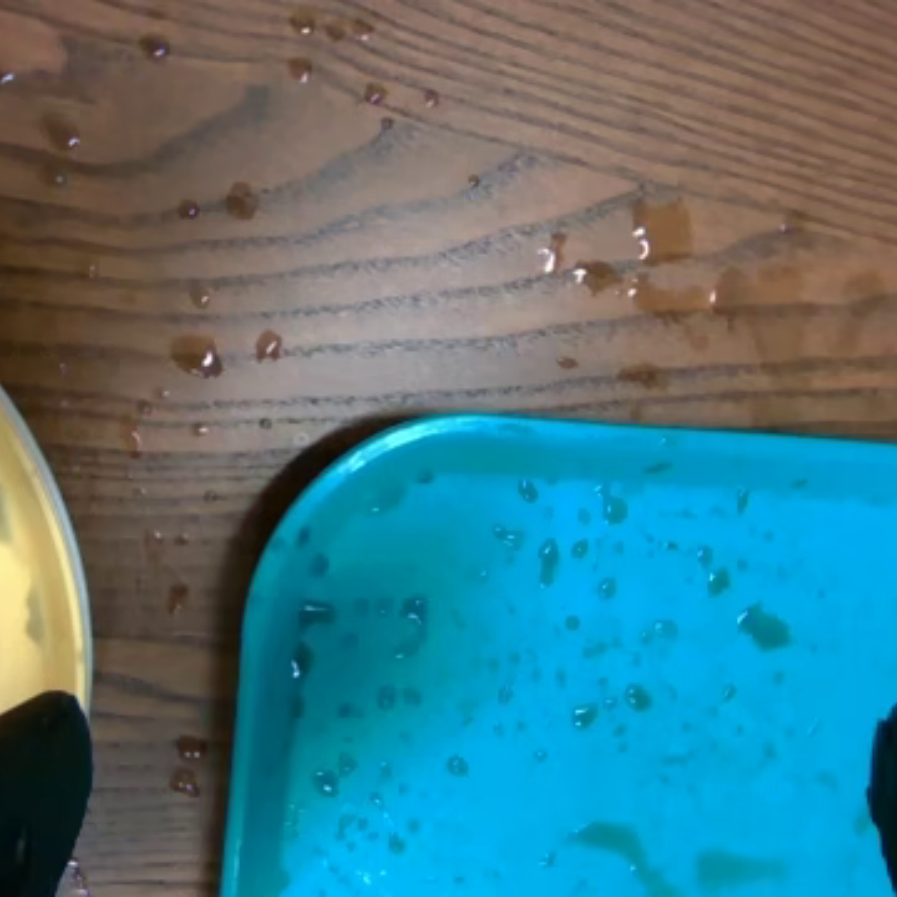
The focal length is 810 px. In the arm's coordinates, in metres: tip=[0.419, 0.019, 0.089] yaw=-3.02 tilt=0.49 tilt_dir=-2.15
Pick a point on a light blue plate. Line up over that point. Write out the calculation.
Light blue plate: at (609, 621)
Spot straight below the gripper: (342, 564)
Gap right in the picture: about 0.068 m
Gap up in the picture: about -0.019 m
Picture right, in the arm's axes = (cos(yaw), sin(yaw)) = (cos(-3.02), sin(-3.02)) = (-0.993, -0.121)
Picture up, in the arm's axes = (-sin(yaw), cos(yaw)) = (0.121, -0.993)
Move = gap right * picture right + gap up * picture up = 0.068 * (-0.993, -0.121) + (-0.019) * (0.121, -0.993) = (-0.070, 0.011) m
Goal = tip + move = (0.419, 0.019) + (-0.070, 0.011) = (0.349, 0.030) m
Distance to move = sqrt((-0.070)^2 + 0.011^2) = 0.071 m
Lined up before the move (within 0.02 m)? 0.071 >= 0.02, so no
